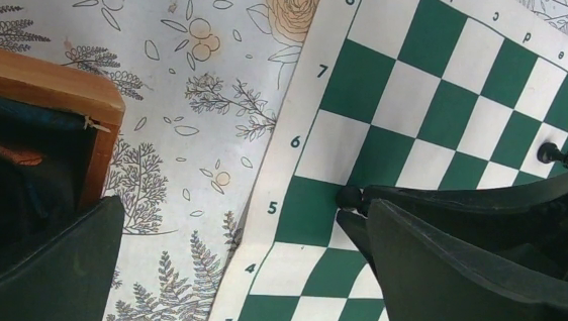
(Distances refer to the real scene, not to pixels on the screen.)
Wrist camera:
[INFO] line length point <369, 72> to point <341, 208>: 8 cm.
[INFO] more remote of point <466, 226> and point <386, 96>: Point <386, 96>.
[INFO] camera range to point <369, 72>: 23 cm.
